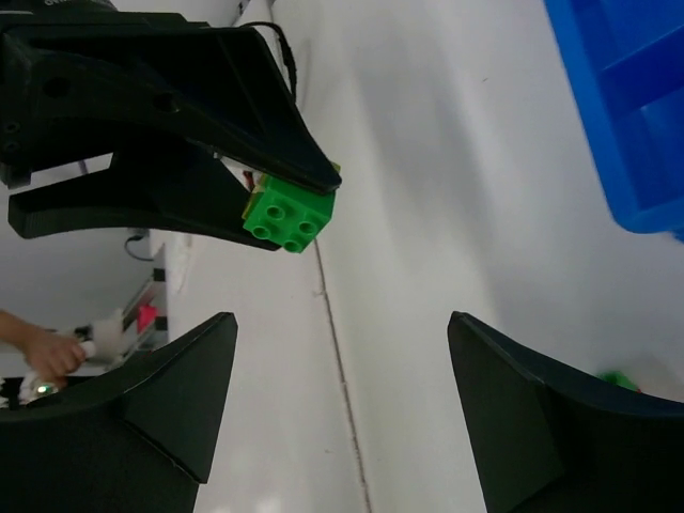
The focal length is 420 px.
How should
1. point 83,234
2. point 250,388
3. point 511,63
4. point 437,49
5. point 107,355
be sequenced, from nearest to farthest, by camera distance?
point 511,63 → point 437,49 → point 250,388 → point 107,355 → point 83,234

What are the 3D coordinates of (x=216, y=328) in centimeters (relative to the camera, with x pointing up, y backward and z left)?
(-2.0, -12.8, 4.1)

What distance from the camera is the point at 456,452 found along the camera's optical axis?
32.2 centimetres

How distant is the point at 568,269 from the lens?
0.895 feet

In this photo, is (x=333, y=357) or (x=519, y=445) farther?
(x=333, y=357)

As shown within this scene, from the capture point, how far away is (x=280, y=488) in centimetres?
49.7

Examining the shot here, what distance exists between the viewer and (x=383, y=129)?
16.61 inches

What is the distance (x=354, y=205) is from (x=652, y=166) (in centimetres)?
27.5

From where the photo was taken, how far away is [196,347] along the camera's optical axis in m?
0.11

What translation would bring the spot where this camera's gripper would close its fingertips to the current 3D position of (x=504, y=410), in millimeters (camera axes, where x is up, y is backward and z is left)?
(-14, 49, -40)

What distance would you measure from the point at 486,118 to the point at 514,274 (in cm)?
12.6

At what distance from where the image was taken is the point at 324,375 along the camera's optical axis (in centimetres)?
45.3

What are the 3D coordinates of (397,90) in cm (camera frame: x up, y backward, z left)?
(16.9, -41.2, -4.6)

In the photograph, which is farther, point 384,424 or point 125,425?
point 384,424

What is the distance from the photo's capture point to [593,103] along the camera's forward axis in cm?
18.9

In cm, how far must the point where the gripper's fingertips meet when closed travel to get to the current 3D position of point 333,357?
30.5

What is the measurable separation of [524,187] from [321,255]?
24.4 cm

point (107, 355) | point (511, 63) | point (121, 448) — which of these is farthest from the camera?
point (107, 355)

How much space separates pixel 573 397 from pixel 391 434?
328 mm

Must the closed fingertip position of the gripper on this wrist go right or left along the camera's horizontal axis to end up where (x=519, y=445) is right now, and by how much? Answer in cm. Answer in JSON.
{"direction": "right", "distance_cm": 4.0}

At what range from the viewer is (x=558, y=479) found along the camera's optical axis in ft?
0.24

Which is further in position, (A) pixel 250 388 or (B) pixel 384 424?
(A) pixel 250 388

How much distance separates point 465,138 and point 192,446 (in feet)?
1.02

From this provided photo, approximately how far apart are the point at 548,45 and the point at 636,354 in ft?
0.71

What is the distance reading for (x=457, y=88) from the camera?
0.35 metres

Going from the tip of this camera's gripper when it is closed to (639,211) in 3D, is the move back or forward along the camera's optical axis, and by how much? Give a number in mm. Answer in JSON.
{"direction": "forward", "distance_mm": 24}

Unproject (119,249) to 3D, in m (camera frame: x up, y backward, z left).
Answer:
(0.041, -1.411, 0.779)
